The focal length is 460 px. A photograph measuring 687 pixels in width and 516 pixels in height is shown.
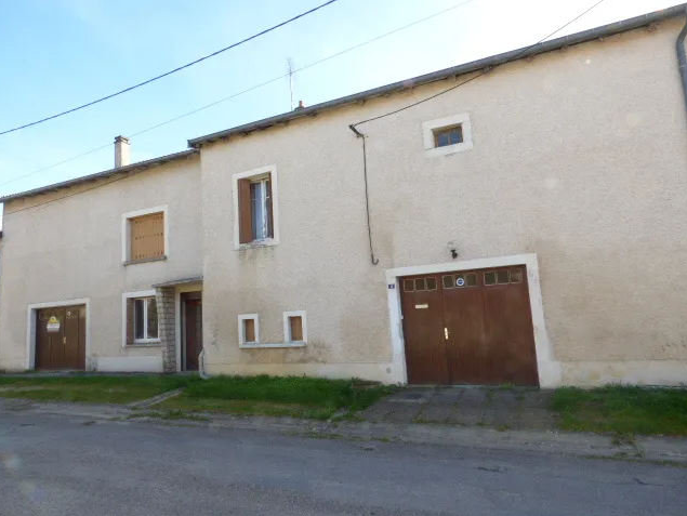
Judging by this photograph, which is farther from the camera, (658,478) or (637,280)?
(637,280)

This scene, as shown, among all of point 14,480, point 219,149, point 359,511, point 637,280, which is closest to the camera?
point 359,511

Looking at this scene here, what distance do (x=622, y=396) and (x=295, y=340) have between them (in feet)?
20.7

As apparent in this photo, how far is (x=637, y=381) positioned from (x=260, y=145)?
9.06 meters

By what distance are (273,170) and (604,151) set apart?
682cm

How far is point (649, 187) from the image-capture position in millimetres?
7746

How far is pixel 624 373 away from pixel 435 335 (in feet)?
10.6

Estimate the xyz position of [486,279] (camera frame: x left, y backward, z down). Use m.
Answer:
(-2.74, -8.89, 0.41)

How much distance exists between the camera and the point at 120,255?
13.9 m

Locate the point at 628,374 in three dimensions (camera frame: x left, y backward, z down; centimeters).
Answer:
(-470, -764, 193)

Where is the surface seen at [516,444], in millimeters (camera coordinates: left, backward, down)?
(-2185, -5844, 2349)

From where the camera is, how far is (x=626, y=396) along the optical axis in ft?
23.0

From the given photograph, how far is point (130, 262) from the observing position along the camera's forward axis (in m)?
13.6

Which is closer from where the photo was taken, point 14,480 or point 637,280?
point 14,480

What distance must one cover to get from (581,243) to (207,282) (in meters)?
8.27

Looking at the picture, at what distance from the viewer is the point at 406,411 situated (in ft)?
24.6

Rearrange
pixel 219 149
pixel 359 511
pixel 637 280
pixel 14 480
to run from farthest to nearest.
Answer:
pixel 219 149
pixel 637 280
pixel 14 480
pixel 359 511

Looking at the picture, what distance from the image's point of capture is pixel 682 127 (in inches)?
301

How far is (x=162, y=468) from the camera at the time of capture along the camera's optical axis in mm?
5143

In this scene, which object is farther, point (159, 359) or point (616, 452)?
point (159, 359)

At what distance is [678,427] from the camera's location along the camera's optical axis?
5831 mm

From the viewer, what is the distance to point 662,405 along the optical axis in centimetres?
651

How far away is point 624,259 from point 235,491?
703 centimetres
